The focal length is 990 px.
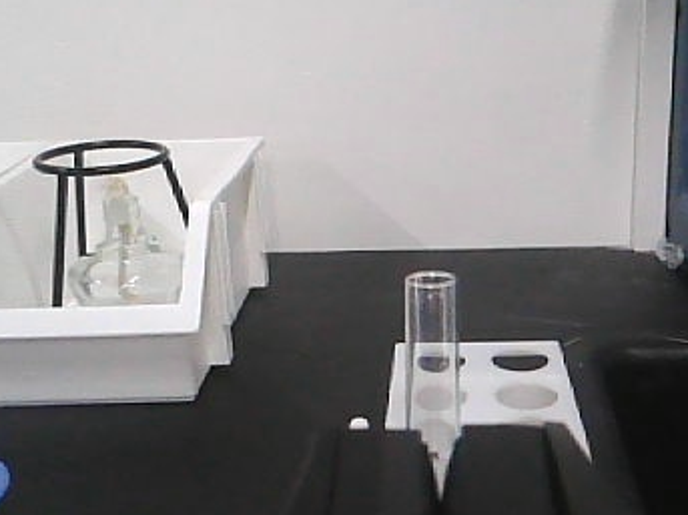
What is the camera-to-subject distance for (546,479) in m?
0.103

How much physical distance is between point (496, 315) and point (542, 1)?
253 mm

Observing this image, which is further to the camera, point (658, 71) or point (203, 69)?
point (203, 69)

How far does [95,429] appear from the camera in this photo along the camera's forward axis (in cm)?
57.0

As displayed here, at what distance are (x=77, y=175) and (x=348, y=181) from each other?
0.869 feet

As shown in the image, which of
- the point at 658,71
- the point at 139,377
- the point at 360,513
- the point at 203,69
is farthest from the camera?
the point at 203,69

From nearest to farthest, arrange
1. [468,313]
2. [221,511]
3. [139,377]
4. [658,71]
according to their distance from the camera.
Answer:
[221,511] < [139,377] < [468,313] < [658,71]

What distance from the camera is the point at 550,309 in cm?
68.7

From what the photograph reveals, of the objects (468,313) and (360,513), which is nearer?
(360,513)

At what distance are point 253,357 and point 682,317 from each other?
288 mm

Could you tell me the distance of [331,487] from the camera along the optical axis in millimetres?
103

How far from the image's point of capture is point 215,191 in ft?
1.982

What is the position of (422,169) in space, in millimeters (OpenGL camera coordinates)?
(64, 72, -807)

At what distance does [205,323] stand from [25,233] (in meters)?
0.167

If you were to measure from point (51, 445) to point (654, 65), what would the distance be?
50.4 centimetres

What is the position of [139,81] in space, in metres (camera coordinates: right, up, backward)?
(-0.162, 0.141, -0.811)

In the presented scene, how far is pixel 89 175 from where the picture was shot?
0.606m

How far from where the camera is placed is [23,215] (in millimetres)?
682

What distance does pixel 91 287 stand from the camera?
2.101 feet

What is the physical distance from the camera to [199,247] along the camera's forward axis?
56.9cm

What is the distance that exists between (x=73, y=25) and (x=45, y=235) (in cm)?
19.2

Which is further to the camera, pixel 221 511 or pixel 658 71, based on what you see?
pixel 658 71

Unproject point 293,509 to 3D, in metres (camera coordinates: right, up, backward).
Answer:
(-0.005, -0.025, -0.101)
